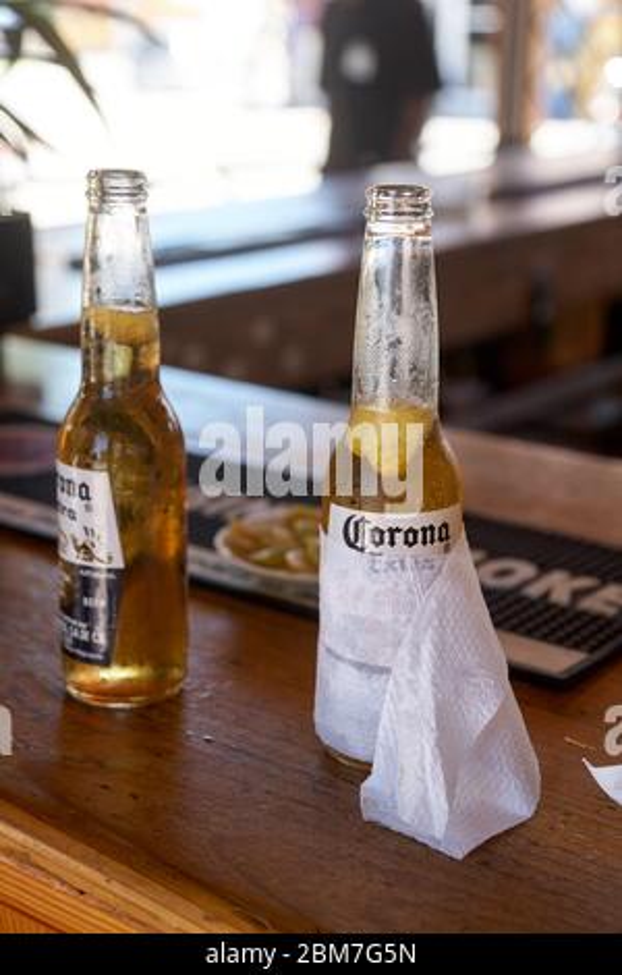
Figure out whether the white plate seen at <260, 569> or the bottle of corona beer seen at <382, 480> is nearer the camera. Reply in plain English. Going with the bottle of corona beer.
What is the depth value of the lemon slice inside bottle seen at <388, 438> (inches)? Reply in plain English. Roughly 36.5 in.
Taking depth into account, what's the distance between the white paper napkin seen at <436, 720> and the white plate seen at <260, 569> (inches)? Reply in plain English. Straight line: 10.4 in.
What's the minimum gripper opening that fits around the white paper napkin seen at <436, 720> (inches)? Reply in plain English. Just about 3.2 in.
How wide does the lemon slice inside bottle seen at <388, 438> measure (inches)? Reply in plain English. 1.3 in wide.
